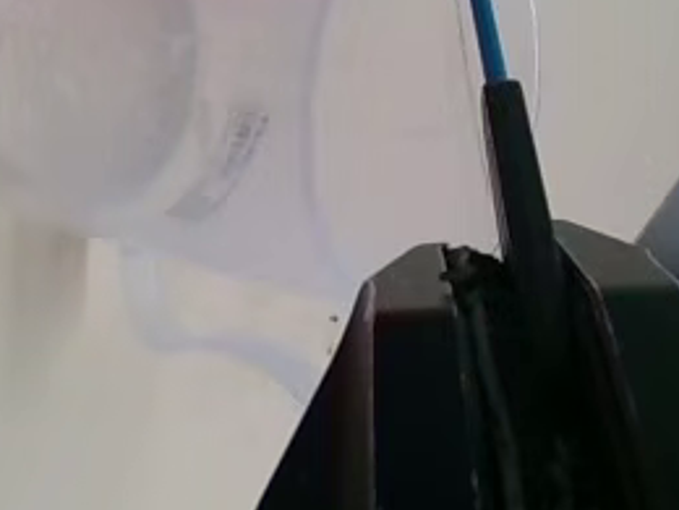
Looking at the surface at (189, 223) and the surface at (557, 438), the camera sits closer to the surface at (557, 438).
Looking at the surface at (30, 349) and the surface at (424, 472), the camera sits closer to the surface at (424, 472).
Looking at the surface at (58, 234) and the surface at (142, 53), the camera sits closer to the surface at (142, 53).
Measured in 3D, the distance from the surface at (424, 472) to the surface at (189, 223) is 16 cm.
The surface at (468, 367) lies at roughly 7 cm from the camera.
The 3D distance between the surface at (58, 234) and the surface at (557, 438) comes to 19 cm.
